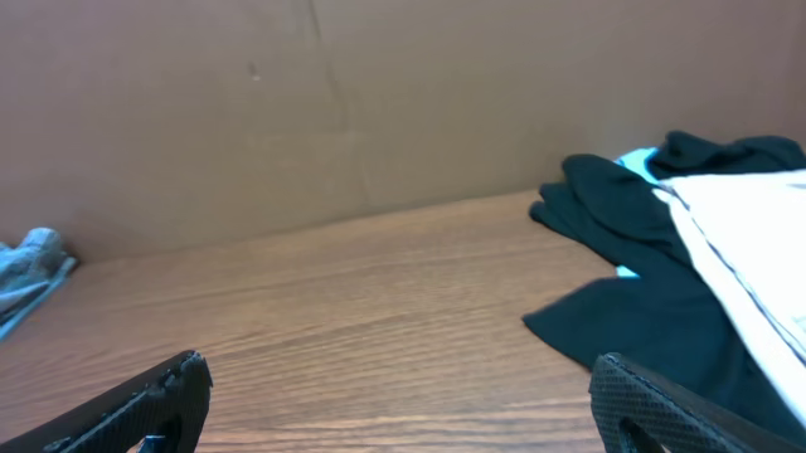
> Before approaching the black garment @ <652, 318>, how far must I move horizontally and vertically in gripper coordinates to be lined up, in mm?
right by 198 mm and down by 128 mm
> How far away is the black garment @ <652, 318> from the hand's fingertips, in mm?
302 mm
